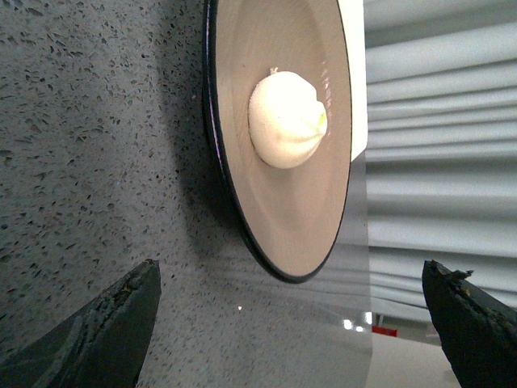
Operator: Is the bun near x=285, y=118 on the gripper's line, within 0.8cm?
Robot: Nope
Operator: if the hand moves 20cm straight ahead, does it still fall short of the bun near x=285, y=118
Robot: Nope
